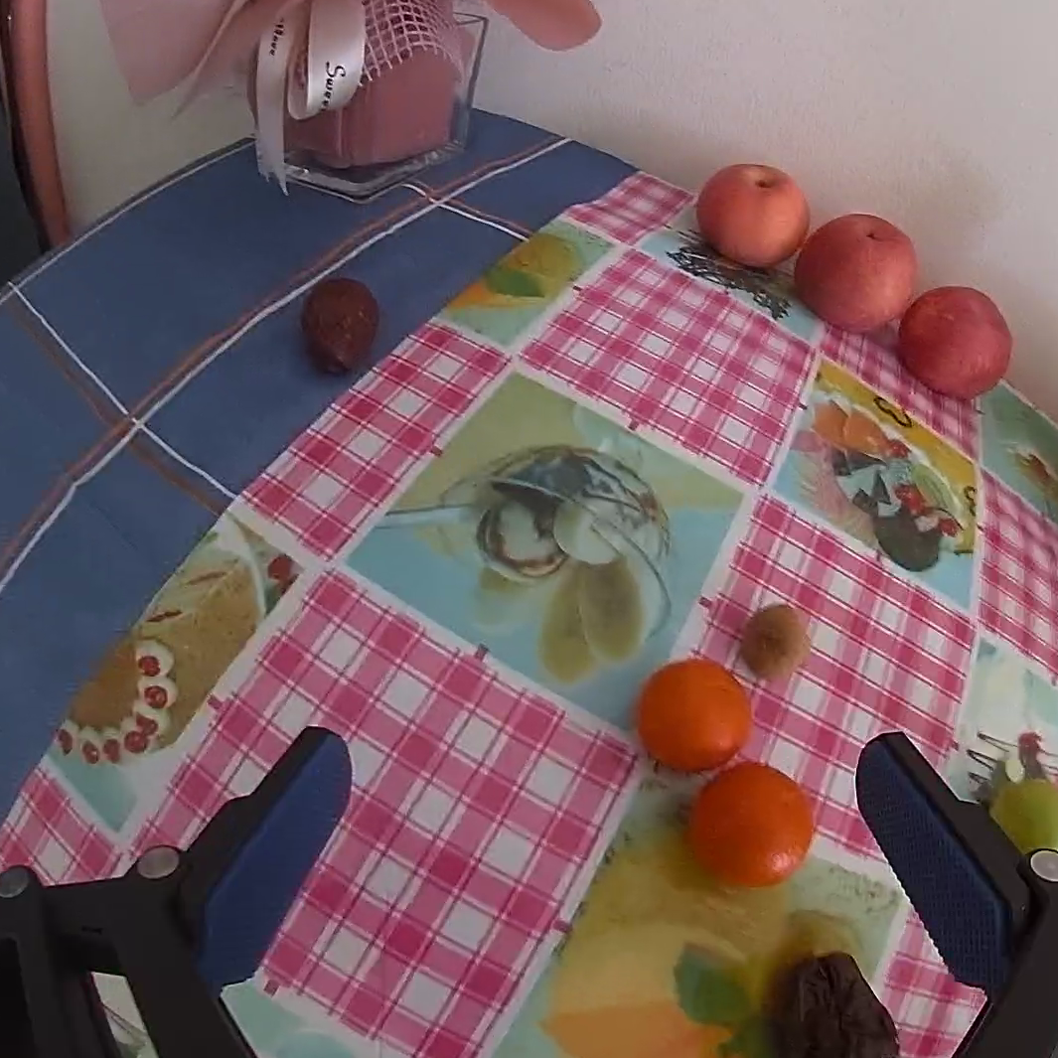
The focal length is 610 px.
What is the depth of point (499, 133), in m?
0.39
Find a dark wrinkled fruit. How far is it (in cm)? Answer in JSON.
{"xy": [833, 1035], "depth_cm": 13.2}
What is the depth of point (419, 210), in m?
0.31
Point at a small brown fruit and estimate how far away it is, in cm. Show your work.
Pixel: (773, 636)
Edge pixels: (749, 667), (801, 615)
Size in the image = sqrt((801 - 749)**2 + (667 - 615)**2) = 74 px
True size ~ 2.6 cm
Distance = focal length * true size / size in the image = 610 * 2.6 / 74 = 21.4 cm
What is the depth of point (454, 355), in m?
0.26
